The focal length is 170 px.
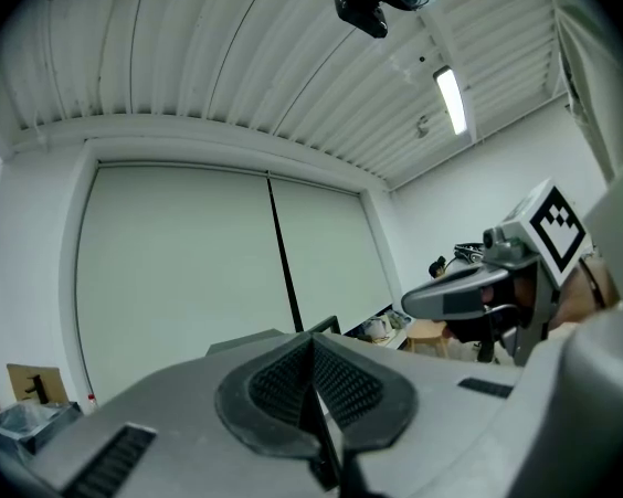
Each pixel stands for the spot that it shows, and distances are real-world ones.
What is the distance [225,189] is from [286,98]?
1101 mm

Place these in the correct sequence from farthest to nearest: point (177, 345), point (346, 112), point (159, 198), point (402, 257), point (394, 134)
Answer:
point (402, 257)
point (394, 134)
point (346, 112)
point (159, 198)
point (177, 345)

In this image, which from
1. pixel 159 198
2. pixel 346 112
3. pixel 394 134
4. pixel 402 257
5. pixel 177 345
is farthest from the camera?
pixel 402 257

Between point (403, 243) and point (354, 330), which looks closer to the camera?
point (354, 330)

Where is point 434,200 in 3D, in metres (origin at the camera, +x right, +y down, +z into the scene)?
(2.429, -0.966, 2.794)

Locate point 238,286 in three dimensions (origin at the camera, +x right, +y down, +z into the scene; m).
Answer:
(-0.617, 0.316, 1.316)

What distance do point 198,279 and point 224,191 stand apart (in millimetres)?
888

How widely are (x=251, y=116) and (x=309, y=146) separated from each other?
864mm

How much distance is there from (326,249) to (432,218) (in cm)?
241.9

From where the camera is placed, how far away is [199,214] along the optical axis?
4.235 ft

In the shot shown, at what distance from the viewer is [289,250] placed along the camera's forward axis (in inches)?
68.03

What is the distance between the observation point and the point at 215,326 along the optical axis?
1110 mm

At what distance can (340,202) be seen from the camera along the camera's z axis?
100.01 inches

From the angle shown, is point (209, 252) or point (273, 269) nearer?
point (209, 252)

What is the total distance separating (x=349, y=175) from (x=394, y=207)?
4.849ft

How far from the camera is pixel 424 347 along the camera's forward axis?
179.5 cm

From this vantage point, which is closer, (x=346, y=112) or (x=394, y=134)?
(x=346, y=112)

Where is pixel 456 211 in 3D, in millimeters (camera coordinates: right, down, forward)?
(2723, -712, 2514)

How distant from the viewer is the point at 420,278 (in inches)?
117.97

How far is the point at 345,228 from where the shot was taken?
7.857ft

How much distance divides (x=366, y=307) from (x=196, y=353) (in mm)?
1962

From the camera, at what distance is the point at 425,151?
2532mm

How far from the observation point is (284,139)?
5.887 feet
